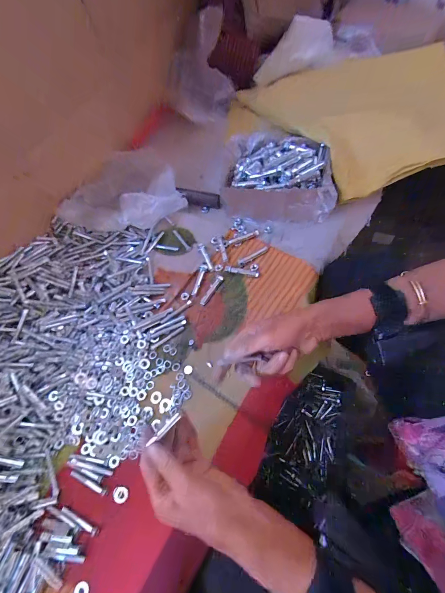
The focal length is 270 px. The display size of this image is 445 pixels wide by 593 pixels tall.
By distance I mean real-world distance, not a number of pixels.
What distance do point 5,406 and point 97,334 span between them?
14.4 centimetres

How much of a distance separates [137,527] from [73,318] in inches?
12.02

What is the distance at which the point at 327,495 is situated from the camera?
20.46 inches

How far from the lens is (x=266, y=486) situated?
54.3cm

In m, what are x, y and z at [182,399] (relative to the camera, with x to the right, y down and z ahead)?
(-0.055, 0.144, 0.374)

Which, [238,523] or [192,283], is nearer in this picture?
[238,523]

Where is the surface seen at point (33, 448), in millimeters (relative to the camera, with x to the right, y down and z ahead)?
(-251, 203, 365)

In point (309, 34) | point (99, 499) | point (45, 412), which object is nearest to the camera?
point (99, 499)

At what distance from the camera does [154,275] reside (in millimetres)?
476

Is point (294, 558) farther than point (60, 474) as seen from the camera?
No

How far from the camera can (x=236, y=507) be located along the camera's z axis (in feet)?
0.80

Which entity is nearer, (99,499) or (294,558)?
(294,558)

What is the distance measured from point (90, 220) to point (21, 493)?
429 millimetres

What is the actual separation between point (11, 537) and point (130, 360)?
0.24m

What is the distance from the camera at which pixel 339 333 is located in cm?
31.9

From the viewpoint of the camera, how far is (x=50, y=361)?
15.77 inches

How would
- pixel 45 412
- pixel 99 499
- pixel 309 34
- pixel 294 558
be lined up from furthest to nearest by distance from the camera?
pixel 309 34 > pixel 45 412 > pixel 99 499 > pixel 294 558

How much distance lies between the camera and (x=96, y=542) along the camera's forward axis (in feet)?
1.05

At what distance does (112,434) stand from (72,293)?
0.24 m

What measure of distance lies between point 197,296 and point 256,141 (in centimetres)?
29.0

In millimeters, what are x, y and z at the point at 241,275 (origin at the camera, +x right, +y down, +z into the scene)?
(32, -34, 447)

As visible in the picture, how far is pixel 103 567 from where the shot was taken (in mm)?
308

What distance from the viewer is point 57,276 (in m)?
0.48
